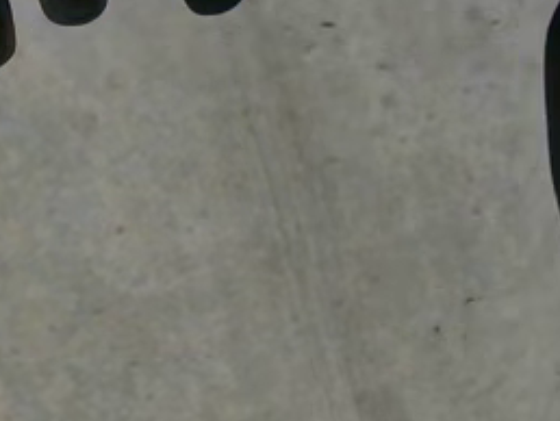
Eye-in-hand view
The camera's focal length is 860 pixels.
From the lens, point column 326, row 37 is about 0.726 metres away.
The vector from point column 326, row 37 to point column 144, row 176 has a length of 0.189 metres.
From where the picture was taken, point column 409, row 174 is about 0.743 metres away.
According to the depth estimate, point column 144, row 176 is 0.685 metres from the camera.
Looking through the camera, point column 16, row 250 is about 0.658 metres away.
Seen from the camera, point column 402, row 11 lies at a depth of 0.743 metres.
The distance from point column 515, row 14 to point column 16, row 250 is 0.466 metres.
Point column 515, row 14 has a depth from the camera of 0.769 metres.
